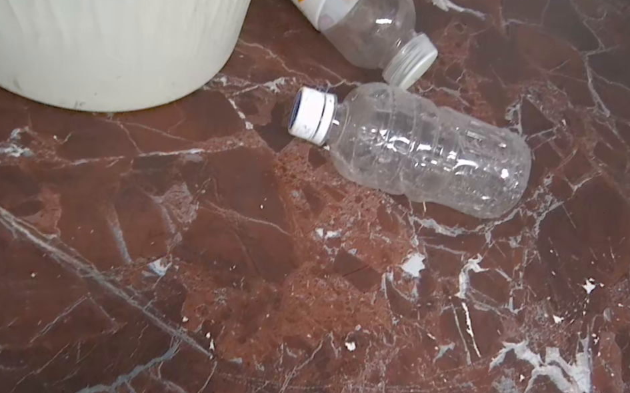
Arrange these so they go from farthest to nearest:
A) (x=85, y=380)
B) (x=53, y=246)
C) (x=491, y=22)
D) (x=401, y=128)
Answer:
(x=491, y=22) → (x=401, y=128) → (x=53, y=246) → (x=85, y=380)

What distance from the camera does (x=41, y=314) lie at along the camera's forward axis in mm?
216

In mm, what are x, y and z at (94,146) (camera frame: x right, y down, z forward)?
(-139, -29, 272)

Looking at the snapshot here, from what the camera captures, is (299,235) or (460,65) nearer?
(299,235)

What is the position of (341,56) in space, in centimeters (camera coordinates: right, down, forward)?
(2.0, -11.0, 40.0)

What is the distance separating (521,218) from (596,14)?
1.165 feet

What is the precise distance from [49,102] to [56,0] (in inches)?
3.13

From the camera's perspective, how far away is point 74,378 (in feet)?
0.680

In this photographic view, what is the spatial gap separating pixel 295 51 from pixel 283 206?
0.141 metres

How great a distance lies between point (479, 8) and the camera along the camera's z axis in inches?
20.21

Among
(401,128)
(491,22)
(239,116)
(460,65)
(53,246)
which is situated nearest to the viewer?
(53,246)

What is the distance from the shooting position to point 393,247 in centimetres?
32.1

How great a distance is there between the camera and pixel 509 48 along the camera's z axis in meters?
0.499

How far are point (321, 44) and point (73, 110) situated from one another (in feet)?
0.686

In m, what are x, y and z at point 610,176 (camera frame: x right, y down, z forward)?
(0.274, -0.014, 0.455)

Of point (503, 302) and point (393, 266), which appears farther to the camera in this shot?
point (503, 302)

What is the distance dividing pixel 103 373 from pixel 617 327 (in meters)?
0.370

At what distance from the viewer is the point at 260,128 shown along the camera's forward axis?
0.329 metres

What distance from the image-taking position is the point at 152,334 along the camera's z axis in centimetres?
23.2

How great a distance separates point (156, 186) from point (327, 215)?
0.381 ft

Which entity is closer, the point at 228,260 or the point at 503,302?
the point at 228,260

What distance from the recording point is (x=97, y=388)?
0.209 m

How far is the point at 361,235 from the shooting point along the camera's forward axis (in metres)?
0.316
